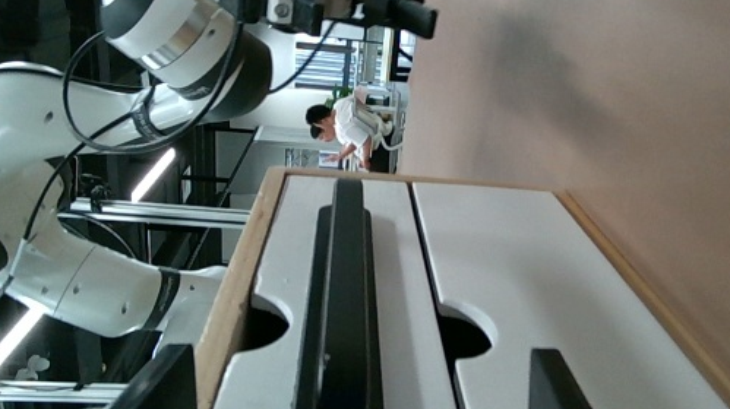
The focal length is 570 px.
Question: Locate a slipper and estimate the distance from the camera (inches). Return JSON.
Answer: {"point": null, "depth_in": null}

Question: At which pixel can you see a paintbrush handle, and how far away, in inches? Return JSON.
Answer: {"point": null, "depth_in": null}

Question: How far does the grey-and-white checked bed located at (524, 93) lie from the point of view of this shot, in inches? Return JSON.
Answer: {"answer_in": null}

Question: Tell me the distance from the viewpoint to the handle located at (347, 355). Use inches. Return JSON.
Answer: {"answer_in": 6}

